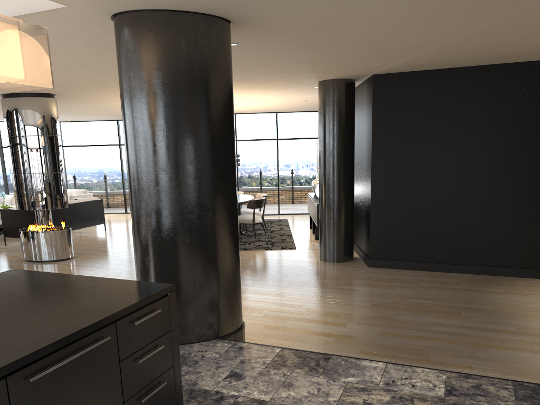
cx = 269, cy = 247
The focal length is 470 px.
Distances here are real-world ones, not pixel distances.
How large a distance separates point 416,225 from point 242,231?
4.29 meters

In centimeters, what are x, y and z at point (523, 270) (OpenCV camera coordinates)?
(336, 31, 616)

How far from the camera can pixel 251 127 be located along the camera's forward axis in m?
12.4

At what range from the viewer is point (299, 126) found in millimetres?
12372

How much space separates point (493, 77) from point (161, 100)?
451 centimetres

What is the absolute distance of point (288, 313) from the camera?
508 cm

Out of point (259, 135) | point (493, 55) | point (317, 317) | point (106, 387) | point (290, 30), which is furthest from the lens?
point (259, 135)

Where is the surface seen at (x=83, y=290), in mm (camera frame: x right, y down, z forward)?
(-959, 222, 2389)

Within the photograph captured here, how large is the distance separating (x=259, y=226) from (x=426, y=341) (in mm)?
6983

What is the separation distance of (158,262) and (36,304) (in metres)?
1.48

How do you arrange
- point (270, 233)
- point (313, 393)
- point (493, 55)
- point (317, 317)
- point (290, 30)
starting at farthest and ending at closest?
point (270, 233) → point (493, 55) → point (317, 317) → point (290, 30) → point (313, 393)

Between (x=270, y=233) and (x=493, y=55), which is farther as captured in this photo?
(x=270, y=233)

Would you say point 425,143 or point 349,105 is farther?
point 349,105

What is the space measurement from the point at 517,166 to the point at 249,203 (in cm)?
482

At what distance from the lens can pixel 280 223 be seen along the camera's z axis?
11.3m

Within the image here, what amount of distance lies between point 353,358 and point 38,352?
234cm

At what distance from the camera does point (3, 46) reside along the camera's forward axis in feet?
6.05

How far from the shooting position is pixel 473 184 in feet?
20.3

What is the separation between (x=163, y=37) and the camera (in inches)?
131

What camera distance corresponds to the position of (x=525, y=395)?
9.42ft

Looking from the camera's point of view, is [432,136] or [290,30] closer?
[290,30]

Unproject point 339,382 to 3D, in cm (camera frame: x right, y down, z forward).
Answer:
(47, 90, 310)

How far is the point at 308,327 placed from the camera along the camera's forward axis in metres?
4.66
